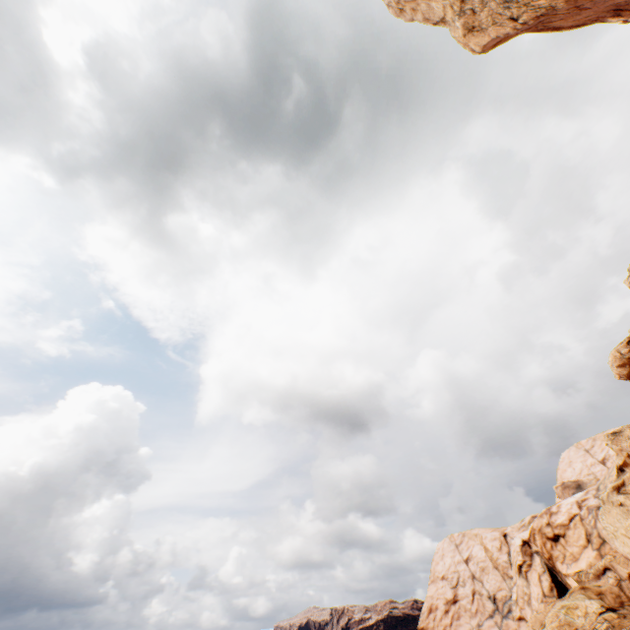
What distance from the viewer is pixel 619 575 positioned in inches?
1441

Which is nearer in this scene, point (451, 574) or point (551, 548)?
point (551, 548)

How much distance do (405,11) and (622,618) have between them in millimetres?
56859

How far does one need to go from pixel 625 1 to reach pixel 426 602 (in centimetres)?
10346

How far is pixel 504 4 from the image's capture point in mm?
13328

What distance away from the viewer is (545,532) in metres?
50.9

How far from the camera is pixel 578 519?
47.8 meters

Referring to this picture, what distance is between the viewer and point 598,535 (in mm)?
44250

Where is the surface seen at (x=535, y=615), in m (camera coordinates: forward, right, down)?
(40.44, 28.24, 38.61)

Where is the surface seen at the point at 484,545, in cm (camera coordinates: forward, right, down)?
(7275, 3922, 5331)

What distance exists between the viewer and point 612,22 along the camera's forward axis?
14.4 meters

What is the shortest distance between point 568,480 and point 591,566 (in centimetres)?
3010

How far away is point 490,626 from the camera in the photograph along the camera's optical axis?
209 feet

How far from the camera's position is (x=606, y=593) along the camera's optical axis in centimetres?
3591

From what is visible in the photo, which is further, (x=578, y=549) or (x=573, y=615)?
(x=578, y=549)

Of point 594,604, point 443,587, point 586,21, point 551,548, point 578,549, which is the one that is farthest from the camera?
point 443,587

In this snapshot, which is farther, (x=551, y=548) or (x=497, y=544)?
(x=497, y=544)

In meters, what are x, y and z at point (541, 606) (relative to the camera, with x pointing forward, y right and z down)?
(41.03, 29.56, 38.02)

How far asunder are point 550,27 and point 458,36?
4255 mm

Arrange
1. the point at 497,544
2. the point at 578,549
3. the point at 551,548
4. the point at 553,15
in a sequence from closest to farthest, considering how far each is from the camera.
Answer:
the point at 553,15 < the point at 578,549 < the point at 551,548 < the point at 497,544

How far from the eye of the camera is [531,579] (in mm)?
52344

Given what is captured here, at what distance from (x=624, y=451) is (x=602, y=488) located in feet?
86.3

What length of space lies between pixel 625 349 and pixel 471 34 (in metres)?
27.0
